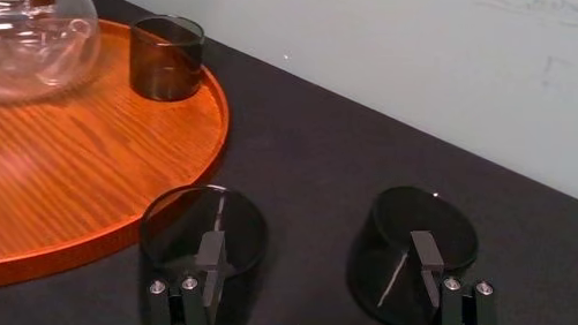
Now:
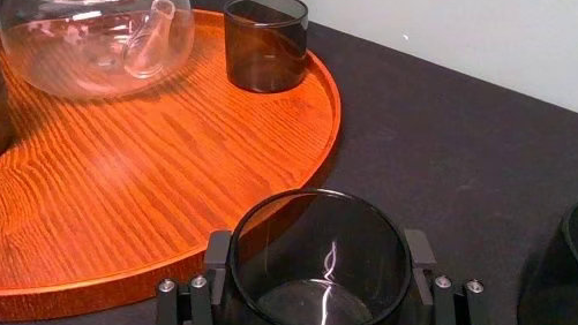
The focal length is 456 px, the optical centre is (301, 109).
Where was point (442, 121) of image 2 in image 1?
[309, 130]
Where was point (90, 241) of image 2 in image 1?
[13, 225]
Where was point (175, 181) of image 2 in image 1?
[86, 176]
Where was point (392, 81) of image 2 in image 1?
[273, 95]
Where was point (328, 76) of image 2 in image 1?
[218, 89]
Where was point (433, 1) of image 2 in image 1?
[309, 30]
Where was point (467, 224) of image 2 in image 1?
[320, 208]
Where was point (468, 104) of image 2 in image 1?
[331, 116]
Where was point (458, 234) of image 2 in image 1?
[313, 216]
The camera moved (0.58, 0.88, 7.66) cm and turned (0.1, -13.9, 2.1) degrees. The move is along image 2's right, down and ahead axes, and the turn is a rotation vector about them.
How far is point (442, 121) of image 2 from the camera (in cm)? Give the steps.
Match in image 1: (309, 130)
Lens distortion: small
Without the rotation = (309, 130) rotated by (-0.1, 13.9, -2.1) degrees = (423, 129)
Disparity in x = 423 - 442 = -19 px
Pixels from centre = 423 - 301 = 122 px
Depth = (focal length * move right - pixels from centre * move ahead) / disparity = (456 * 0.58 - 122 * 7.66) / (-19) = (264.48 - 934.52) / (-19) = -670.04 / (-19) = 35.3 cm
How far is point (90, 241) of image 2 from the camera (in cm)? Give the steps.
Match in image 1: (13, 225)
Lens distortion: small
Without the rotation = (13, 225) rotated by (-0.1, 13.9, -2.1) degrees = (153, 221)
Disparity in x = 153 - 90 = 63 px
Pixels from centre = 153 - 301 = -148 px
Depth = (focal length * move right - pixels from centre * move ahead) / disparity = (456 * 0.58 - (-148) * 7.66) / 63 = (264.48 - (-1133.68)) / 63 = 1398.16 / 63 = 22.2 cm
